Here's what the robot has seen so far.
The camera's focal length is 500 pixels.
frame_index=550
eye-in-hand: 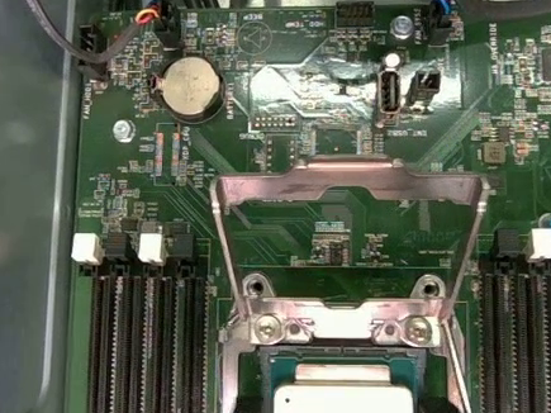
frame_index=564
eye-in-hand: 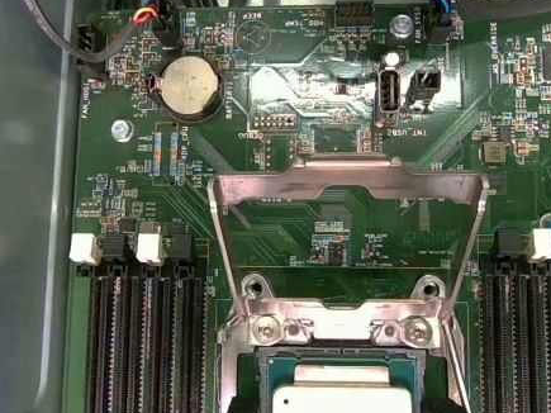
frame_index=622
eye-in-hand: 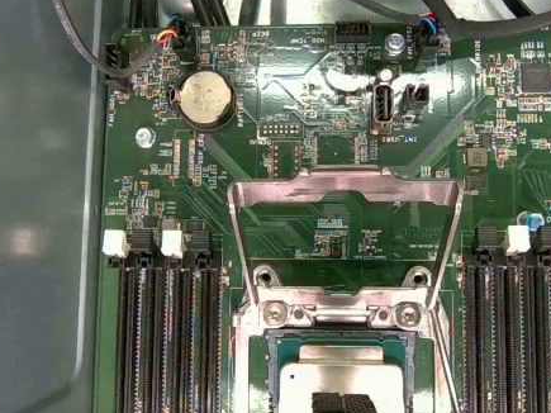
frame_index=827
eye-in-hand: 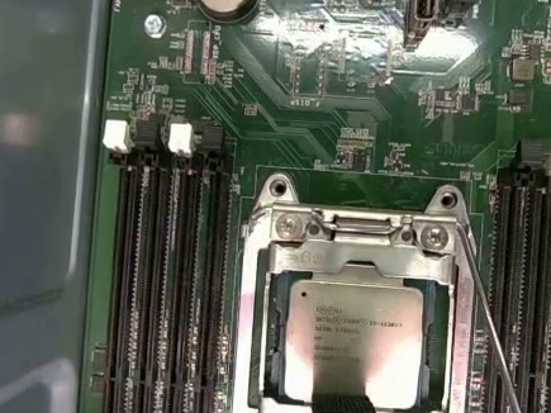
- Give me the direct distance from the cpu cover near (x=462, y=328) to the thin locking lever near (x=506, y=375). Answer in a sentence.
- The cpu cover near (x=462, y=328) and the thin locking lever near (x=506, y=375) are 20 mm apart.
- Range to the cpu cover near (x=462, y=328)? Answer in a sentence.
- The cpu cover near (x=462, y=328) sits 158 mm from the camera.
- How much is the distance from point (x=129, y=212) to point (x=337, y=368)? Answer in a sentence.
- A straight line from point (x=129, y=212) to point (x=337, y=368) would be 85 mm long.
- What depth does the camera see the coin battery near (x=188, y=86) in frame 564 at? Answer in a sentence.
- The image puts the coin battery near (x=188, y=86) in frame 564 at a depth of 167 mm.
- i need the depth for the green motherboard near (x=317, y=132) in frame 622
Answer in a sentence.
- The z-distance from the camera to the green motherboard near (x=317, y=132) in frame 622 is 187 mm.
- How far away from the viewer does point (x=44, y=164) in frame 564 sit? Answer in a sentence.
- The depth of point (x=44, y=164) in frame 564 is 162 mm.
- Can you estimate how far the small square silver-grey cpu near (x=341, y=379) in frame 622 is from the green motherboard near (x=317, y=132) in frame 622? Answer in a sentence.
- The 3D distance between the green motherboard near (x=317, y=132) in frame 622 and the small square silver-grey cpu near (x=341, y=379) in frame 622 comes to 88 mm.
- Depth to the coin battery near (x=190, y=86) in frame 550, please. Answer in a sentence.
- The camera is separated from the coin battery near (x=190, y=86) in frame 550 by 168 mm.
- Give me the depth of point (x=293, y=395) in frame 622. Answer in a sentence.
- Point (x=293, y=395) in frame 622 has a depth from the camera of 171 mm.
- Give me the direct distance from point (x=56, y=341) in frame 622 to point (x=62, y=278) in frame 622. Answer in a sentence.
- The distance of point (x=56, y=341) in frame 622 from point (x=62, y=278) in frame 622 is about 21 mm.
